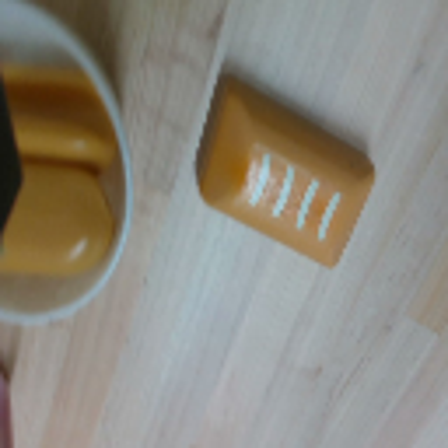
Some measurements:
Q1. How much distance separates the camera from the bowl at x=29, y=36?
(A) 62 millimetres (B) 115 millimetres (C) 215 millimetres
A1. (C)

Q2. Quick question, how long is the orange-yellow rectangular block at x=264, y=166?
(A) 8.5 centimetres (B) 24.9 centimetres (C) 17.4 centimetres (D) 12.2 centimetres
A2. (A)

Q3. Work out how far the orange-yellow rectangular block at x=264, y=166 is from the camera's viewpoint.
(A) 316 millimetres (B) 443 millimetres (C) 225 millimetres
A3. (C)

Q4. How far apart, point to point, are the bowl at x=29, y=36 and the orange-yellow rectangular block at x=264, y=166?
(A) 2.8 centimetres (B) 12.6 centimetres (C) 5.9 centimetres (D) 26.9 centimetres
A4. (B)

